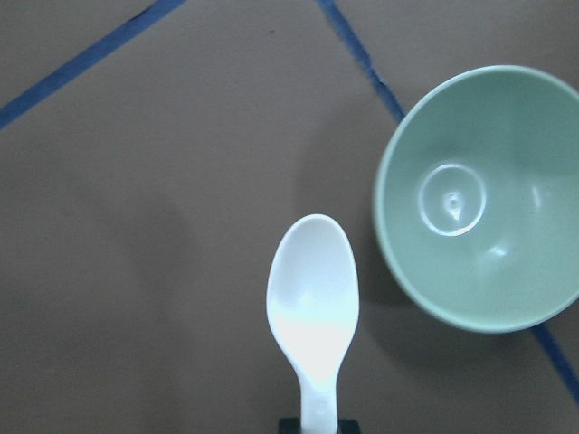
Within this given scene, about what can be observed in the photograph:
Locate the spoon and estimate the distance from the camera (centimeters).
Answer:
[312,308], 15.4 centimeters

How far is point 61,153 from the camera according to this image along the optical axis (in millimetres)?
246

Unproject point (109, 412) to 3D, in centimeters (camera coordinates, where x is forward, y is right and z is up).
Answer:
(25.1, -10.8, -11.6)

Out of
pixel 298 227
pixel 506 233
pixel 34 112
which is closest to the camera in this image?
pixel 298 227

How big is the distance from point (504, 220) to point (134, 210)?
0.749ft

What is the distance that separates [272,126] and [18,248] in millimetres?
166

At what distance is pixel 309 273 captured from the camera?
0.542 feet

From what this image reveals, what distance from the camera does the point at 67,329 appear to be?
0.813 ft

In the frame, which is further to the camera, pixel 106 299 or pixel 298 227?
pixel 106 299

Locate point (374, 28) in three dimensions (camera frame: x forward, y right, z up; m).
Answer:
(0.265, 0.054, 0.120)

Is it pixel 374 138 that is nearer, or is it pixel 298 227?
pixel 298 227

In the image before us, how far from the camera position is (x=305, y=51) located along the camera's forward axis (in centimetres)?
26.0

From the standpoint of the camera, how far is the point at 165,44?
0.252m

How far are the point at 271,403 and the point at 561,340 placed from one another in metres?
0.197

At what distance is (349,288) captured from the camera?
0.160m

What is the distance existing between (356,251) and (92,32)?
0.206 meters

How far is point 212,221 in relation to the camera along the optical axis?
0.256 m

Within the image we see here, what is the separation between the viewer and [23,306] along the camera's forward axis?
0.245m

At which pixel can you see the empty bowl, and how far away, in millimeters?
(484, 200), 266 millimeters
